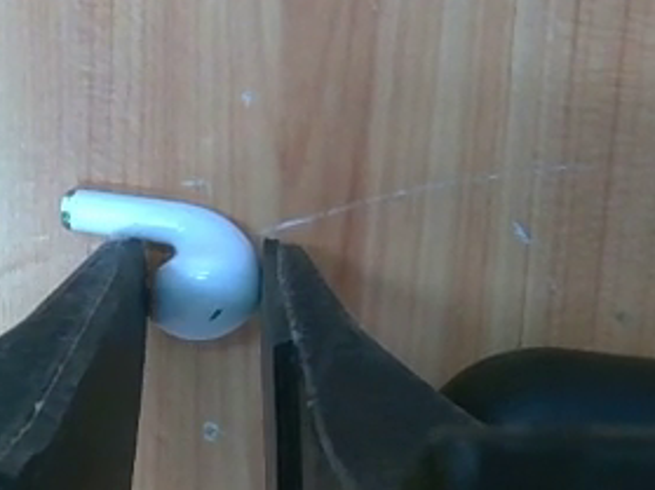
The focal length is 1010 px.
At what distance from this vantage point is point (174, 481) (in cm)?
16.3

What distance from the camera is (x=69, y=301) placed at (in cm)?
11.8

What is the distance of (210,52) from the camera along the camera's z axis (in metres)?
0.144

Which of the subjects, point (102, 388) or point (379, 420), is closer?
point (379, 420)

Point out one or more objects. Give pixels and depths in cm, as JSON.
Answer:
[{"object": "white earbud", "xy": [191, 259], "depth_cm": 14.7}]

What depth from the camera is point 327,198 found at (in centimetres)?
15.0

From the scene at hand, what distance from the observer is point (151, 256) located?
0.151m

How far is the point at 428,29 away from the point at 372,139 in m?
0.018

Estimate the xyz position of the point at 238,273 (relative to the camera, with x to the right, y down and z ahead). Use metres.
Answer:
(-0.013, 0.004, 0.148)

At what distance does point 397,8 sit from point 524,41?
19mm

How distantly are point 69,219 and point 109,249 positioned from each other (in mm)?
12

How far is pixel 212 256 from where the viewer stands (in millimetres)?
147

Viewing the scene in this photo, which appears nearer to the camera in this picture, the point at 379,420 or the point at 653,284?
the point at 379,420

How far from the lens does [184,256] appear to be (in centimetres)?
14.8

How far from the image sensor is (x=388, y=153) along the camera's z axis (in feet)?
0.487

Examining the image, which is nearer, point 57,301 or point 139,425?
point 57,301

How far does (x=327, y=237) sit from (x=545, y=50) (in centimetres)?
4.2

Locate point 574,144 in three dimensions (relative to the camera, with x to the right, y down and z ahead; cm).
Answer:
(3.5, -1.5, 14.8)
